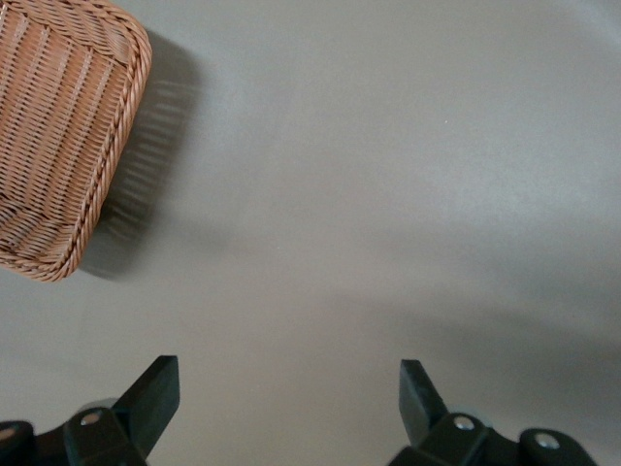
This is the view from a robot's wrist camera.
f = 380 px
what depth is the wicker basket at pixel <58, 127> at
Report lengths in mm. Leave out the unit.
Answer: 363
The point at <199, 370> vs the point at <483, 76>, which is nearer the lens?
Answer: point at <483, 76>
How far into the scene is the point at <503, 37>, counting from the camera (mm)? Leave out the unit.
Answer: 347
Report the depth value at the point at <80, 67>. Report lengths in mm. Leave out the unit.
Answer: 352
What depth would a depth sensor at the camera report for the point at <146, 259> (mm)? Leave out the unit.
Answer: 393
From where this photo was taken, how far away is the point at <369, 303> (mm)? Leave out the unit.
Answer: 396
Could you estimate how far the point at <430, 353> is from the camera (mm)? Leave out the unit.
Answer: 404
Checking: how far is the point at <146, 259> from the point at <503, 37> (mm)? Leave out the unit.
Answer: 412
